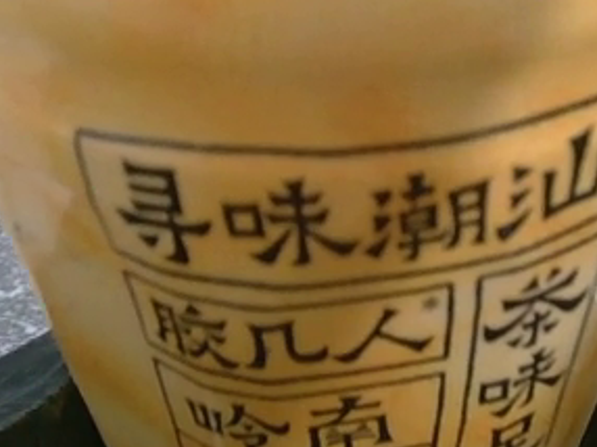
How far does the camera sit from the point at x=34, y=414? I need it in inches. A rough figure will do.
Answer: Approximately 3 in
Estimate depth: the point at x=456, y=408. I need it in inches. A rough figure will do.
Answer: Approximately 3 in
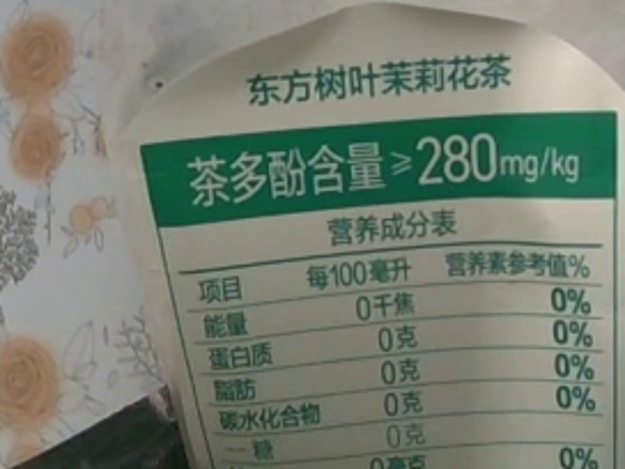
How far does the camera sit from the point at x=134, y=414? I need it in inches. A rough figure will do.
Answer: Approximately 4 in
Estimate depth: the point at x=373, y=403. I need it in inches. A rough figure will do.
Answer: Approximately 3 in
